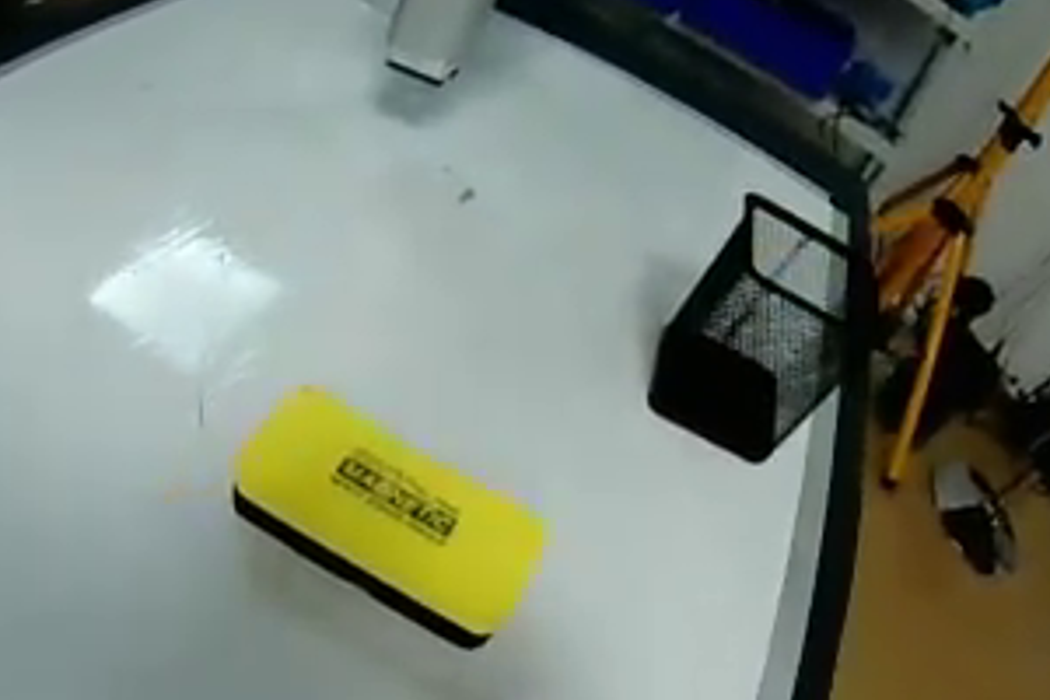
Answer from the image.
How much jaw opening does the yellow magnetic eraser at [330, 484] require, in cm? roughly 5 centimeters
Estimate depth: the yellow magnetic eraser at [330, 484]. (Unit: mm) Roughly 253 millimeters.
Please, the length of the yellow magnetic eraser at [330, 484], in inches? About 4 inches.
